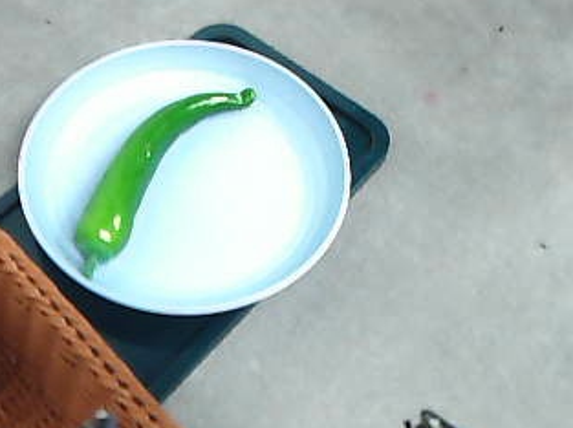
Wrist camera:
Suppose a sheet of paper hides the photo's right half. Would most of the pepper at pixel (103, 227) be hidden?
no

Which side of the image centre is crowded by the pepper at pixel (103, 227), right or left?
left

